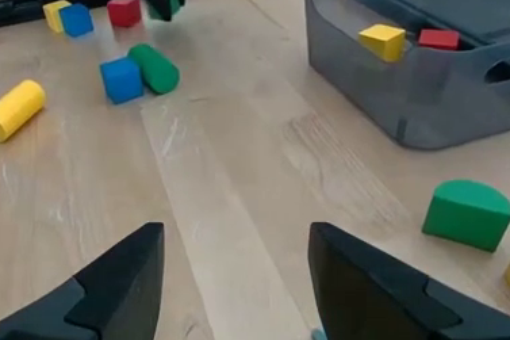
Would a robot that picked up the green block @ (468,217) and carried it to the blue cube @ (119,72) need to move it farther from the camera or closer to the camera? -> farther
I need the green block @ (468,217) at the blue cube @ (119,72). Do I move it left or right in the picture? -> left
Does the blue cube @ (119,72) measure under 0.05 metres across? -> yes
